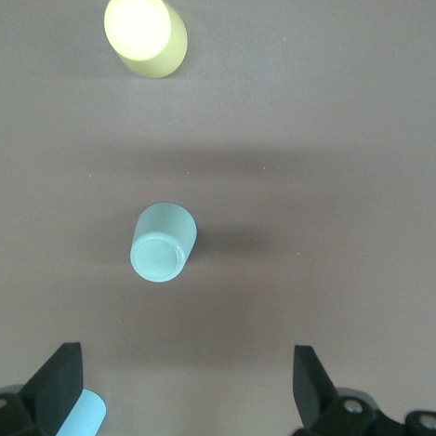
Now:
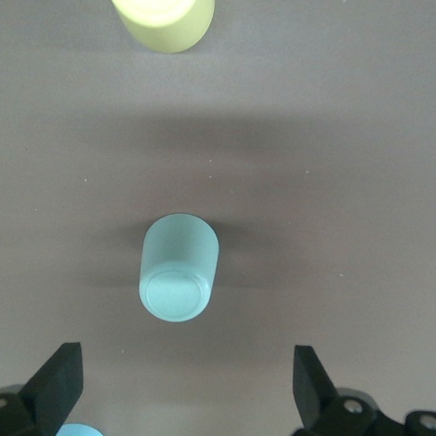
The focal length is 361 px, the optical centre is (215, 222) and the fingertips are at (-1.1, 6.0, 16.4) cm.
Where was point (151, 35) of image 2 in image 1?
[139, 66]
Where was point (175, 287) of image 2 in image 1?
[158, 252]
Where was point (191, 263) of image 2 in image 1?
[171, 235]
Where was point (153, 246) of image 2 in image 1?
[142, 224]
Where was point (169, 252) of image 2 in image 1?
[154, 226]
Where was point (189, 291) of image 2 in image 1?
[168, 255]
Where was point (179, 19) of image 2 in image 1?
[159, 54]
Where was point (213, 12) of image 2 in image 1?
[186, 47]
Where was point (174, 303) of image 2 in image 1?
[156, 264]
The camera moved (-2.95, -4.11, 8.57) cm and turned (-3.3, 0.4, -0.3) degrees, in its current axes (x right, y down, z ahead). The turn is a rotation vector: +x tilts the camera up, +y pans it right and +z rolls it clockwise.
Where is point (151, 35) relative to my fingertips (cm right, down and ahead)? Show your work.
In image 1: (139, 66)
Lens distortion: small
Without the rotation = (139, 66) rotated by (3.3, -0.4, 0.3) degrees = (135, 40)
Disparity in x = 135 − 151 = -16 px
Pixels from centre = 135 − 215 = -80 px
Depth = (focal length × move right − pixels from centre × move ahead) / disparity = (361 × (-2.95) − (-80) × 8.57) / (-16) = (-1064.95 − (-685.6)) / (-16) = -379.35 / (-16) = 23.7 cm
Right of the camera = (x − centre x) × depth / focal length = (151 − 215) × 23.7 / 361 = -4.2 cm
Down from the camera = (y − centre y) × depth / focal length = (35 − 222) × 23.7 / 361 = -12.3 cm
From the fingertips = (right, down, depth) − fingertips = (-4.2, -12.3, 23.7) − (-1.1, 6.0, 16.4) = (-3.1, -18.3, 7.3) cm
Would closing now pinch that exact spot? no
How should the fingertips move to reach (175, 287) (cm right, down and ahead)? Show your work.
In image 1: (158, 252)
Lens distortion: small
Without the rotation = (158, 252) rotated by (3.3, -0.4, 0.3) degrees = (155, 231)
Disparity in y = 231 − 287 = -56 px
Pixels from centre = 231 − 222 = 9 px
Depth = (focal length × move down − pixels from centre × move ahead) / disparity = (361 × (-4.11) − 9 × 8.57) / (-56) = (-1483.71 − 77.13) / (-56) = -1560.84 / (-56) = 27.9 cm
Right of the camera = (x − centre x) × depth / focal length = (175 − 215) × 27.9 / 361 = -3.1 cm
Down from the camera = (y − centre y) × depth / focal length = (287 − 222) × 27.9 / 361 = 5.0 cm
From the fingertips = (right, down, depth) − fingertips = (-3.1, 5.0, 27.9) − (-1.1, 6.0, 16.4) = (-2.0, -1.0, 11.5) cm
Would closing now pinch that exact spot? no
